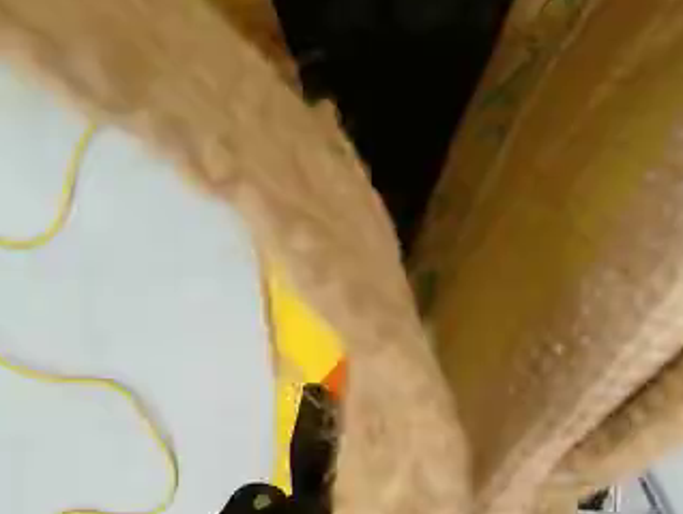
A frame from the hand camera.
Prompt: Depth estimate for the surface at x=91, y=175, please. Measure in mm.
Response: ~1045 mm

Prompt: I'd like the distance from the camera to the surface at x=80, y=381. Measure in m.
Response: ~1.166 m

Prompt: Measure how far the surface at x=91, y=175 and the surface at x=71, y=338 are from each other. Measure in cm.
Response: ~36.5 cm

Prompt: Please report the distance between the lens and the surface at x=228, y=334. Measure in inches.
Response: ~41.3 in

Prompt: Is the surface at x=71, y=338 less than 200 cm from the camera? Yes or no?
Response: Yes

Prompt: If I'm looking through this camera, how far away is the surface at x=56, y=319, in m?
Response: ~1.145 m

